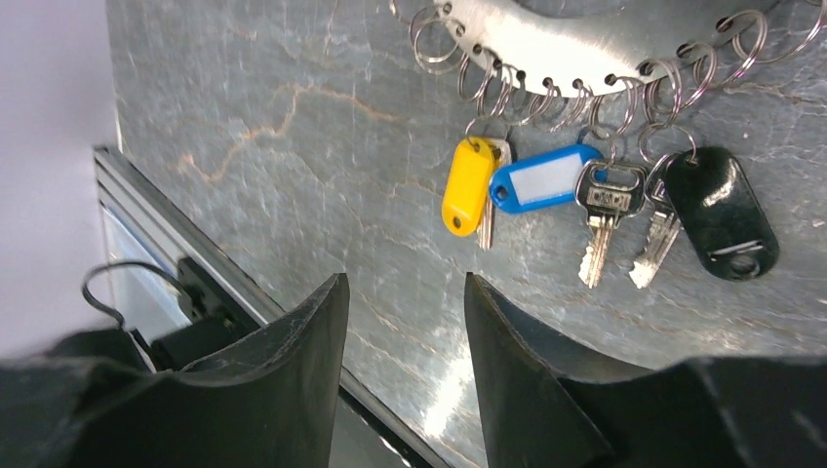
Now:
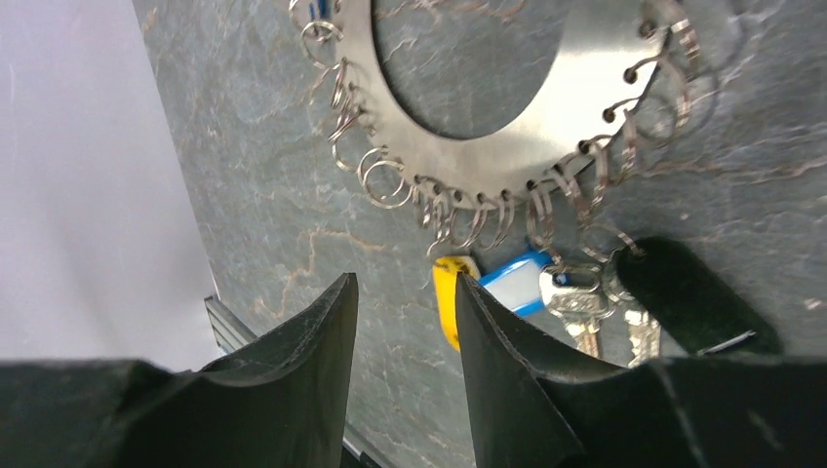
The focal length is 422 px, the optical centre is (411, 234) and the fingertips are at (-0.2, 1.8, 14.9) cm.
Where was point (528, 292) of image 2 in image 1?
[559, 184]
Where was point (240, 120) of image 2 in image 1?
out of view
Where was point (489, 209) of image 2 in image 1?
[554, 96]
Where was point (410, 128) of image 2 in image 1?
out of view
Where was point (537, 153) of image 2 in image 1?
[631, 48]
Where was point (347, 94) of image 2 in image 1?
out of view
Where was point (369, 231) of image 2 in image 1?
[383, 98]
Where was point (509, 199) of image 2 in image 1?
[581, 89]
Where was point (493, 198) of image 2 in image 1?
[562, 86]
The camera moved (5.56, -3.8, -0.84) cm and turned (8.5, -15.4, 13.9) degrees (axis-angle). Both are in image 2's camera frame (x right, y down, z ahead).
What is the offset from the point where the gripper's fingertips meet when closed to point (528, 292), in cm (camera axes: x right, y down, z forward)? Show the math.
In image 1: (559, 184)
Lens distortion: small
Corrected for the turn = (559, 184) rotated by (-8.5, 15.4, -13.9) degrees = (687, 191)
Parallax in x = 687 − 528 = 159 px
Pixels from centre = 687 − 411 = 276 px
Depth = (focal length × move right − pixels from centre × move ahead) ÷ parallax = (422 × 5.56 − 276 × (-0.84)) ÷ 159 = (2346.32 − (-231.84)) ÷ 159 = 2578.16 ÷ 159 = 16.2 cm
Right of the camera = (x − centre x) × depth ÷ focal length = (528 − 411) × 16.2 ÷ 422 = 4.5 cm
Down from the camera = (y − centre y) × depth ÷ focal length = (292 − 234) × 16.2 ÷ 422 = 2.2 cm
Offset = (right, down, depth) − fingertips = (4.5, 2.2, 16.2) − (-0.2, 1.8, 14.9) = (4.7, 0.4, 1.3) cm
Would the fingertips close on that exact spot? maybe
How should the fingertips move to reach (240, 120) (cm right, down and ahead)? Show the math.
In image 1: out of view, so can't triangulate
Estimated depth ≈ 30.9 cm
Right of the camera ≈ -12.7 cm
Down from the camera ≈ -8.5 cm
Offset = (right, down, depth) − fingertips = (-12.7, -8.5, 30.9) − (-0.2, 1.8, 14.9) = (-12.5, -10.3, 16.0) cm
Would the fingertips close on that exact spot? no
